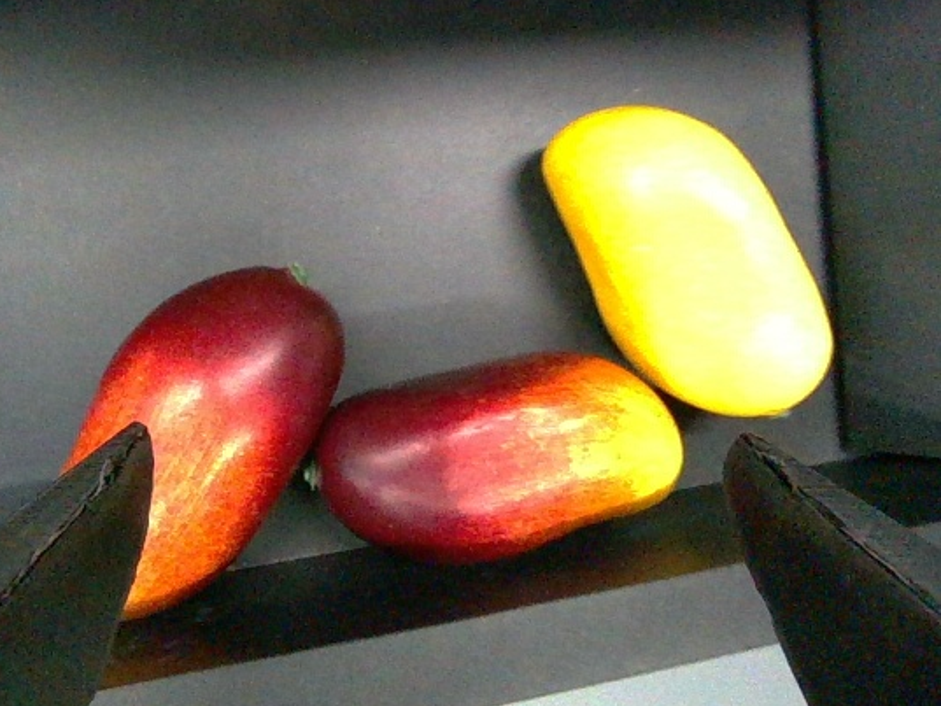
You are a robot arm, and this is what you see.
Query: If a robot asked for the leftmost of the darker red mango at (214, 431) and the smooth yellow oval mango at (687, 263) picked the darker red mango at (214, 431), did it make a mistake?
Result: No
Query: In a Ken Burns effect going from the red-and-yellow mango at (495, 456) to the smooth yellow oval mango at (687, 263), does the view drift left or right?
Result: Right
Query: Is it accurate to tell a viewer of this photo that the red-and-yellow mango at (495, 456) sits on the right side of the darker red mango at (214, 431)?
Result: Yes
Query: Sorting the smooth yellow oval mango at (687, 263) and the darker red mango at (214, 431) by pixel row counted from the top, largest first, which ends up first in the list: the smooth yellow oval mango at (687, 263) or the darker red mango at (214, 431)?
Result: The darker red mango
